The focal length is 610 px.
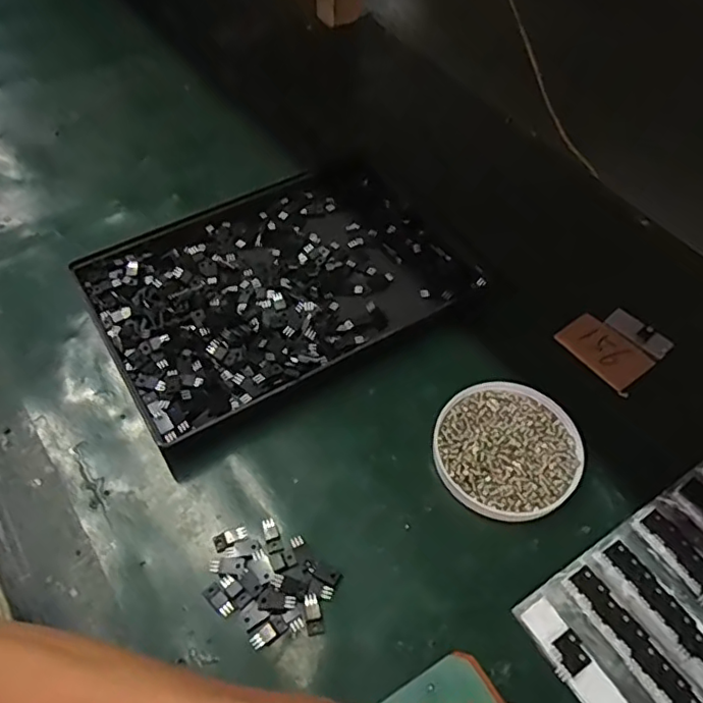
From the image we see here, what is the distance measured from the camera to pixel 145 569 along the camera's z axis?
14.58 inches

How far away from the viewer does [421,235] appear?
534mm

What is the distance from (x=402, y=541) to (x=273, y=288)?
0.745ft

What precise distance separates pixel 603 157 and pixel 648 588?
1958mm

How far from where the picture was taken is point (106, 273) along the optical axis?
0.487 meters

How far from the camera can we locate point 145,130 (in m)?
0.622

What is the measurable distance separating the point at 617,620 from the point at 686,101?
6.630 feet

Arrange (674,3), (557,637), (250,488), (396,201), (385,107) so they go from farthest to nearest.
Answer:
(674,3) > (385,107) > (396,201) > (250,488) > (557,637)

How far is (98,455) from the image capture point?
0.420 meters

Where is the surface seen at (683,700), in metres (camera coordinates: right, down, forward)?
(0.182, 0.192, 0.326)

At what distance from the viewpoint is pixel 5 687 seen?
0.880 ft

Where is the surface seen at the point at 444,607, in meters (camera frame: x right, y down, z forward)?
(0.057, 0.157, 0.361)

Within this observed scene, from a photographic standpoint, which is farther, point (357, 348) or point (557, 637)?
point (357, 348)

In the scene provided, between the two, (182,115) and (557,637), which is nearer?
(557,637)

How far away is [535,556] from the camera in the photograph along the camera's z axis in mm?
378

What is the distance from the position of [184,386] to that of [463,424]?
0.200m

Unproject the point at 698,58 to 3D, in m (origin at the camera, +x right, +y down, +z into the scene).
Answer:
(1.031, -0.868, 1.885)

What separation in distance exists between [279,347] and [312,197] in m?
0.175

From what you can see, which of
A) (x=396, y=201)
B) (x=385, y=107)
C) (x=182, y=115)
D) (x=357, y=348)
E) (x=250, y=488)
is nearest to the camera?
(x=250, y=488)

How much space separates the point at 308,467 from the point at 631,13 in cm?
206.8

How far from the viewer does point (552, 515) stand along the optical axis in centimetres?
39.6

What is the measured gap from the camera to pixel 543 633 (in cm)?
34.5
